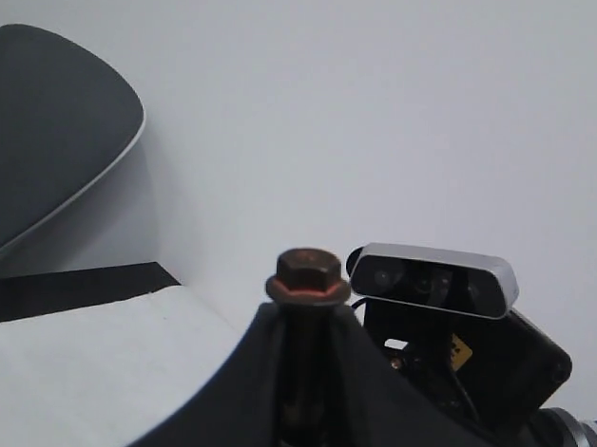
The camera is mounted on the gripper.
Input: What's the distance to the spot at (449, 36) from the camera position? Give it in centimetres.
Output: Around 55.5 cm.
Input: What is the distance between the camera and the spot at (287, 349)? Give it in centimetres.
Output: I'd say 10.7 cm.
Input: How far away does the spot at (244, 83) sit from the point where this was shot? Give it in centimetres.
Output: The depth is 64.4 cm.
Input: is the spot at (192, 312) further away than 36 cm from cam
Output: yes
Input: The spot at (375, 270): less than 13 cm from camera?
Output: no
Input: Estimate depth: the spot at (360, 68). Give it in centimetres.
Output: Estimated at 59.2 cm.
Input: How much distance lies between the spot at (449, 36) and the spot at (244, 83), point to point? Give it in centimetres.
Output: The distance is about 27.1 cm.
